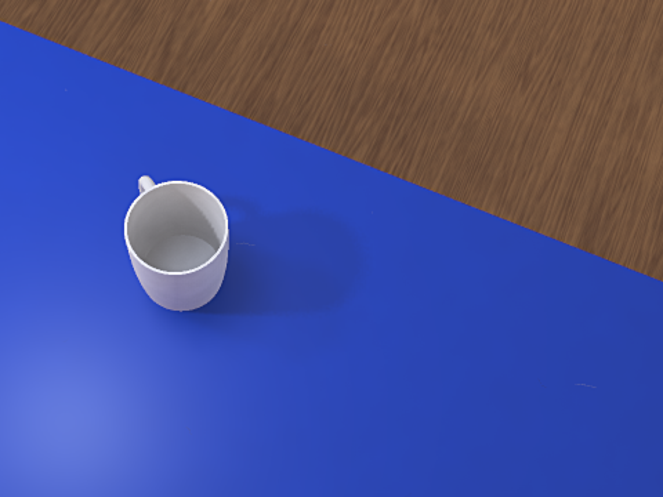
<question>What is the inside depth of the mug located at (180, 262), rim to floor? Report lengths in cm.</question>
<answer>8.9 centimetres</answer>
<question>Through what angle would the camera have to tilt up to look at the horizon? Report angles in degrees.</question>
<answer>65 deg</answer>
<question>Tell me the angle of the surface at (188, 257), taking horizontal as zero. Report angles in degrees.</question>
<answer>0 deg</answer>
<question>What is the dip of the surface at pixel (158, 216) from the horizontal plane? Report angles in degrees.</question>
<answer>87 deg</answer>
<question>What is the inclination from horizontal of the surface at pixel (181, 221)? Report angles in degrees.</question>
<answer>85 deg</answer>
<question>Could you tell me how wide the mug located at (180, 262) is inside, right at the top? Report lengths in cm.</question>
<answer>8.0 centimetres</answer>
